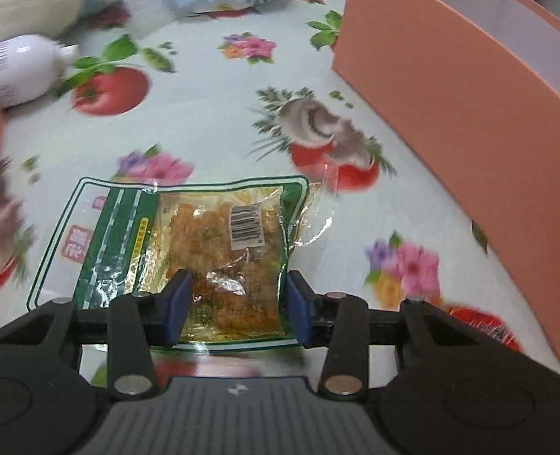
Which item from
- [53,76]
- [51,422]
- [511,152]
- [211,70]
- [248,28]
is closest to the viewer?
[51,422]

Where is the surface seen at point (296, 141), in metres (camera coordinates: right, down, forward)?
(0.013, -0.062, 0.258)

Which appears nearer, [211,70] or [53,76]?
[53,76]

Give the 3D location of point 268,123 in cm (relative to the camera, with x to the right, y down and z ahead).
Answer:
(-0.8, -7.9, 26.3)

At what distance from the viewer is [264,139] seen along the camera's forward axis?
254 millimetres

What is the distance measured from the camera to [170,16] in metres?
0.320

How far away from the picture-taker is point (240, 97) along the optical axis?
274mm

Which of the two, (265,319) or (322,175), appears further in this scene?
(322,175)

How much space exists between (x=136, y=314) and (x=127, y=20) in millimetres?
365

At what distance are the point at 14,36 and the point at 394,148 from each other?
1.110 ft

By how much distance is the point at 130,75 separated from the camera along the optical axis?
27.0 centimetres

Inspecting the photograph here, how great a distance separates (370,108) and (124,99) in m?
0.209

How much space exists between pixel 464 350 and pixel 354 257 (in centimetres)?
14.0

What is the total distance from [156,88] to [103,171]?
0.093 m

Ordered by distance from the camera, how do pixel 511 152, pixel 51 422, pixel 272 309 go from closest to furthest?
pixel 51 422, pixel 272 309, pixel 511 152

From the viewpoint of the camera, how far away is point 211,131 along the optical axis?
0.249 meters

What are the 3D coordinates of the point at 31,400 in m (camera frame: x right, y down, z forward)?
(-0.044, 0.034, 0.049)

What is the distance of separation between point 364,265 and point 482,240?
101mm

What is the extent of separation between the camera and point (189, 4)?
31.2 cm

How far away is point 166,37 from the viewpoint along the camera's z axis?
1.010 feet

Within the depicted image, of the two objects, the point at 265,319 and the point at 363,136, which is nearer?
the point at 265,319

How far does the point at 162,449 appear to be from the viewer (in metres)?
0.048

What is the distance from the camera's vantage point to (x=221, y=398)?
6.1 cm
